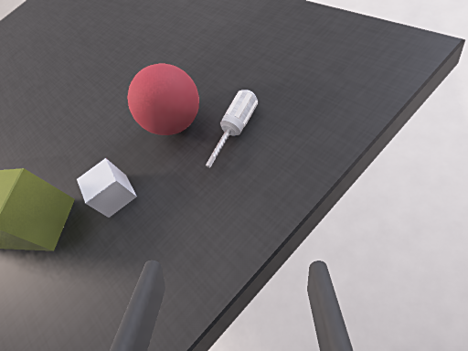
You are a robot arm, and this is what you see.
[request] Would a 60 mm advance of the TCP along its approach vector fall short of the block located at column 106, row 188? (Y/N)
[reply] Y
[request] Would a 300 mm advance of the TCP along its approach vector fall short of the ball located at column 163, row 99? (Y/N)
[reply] N
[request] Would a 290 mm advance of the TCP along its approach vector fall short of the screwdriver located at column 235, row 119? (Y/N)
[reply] N
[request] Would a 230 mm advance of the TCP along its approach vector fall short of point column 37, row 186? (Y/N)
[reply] N
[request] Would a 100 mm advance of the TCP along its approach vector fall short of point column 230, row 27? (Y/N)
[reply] Y
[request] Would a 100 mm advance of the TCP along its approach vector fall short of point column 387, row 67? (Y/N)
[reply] Y
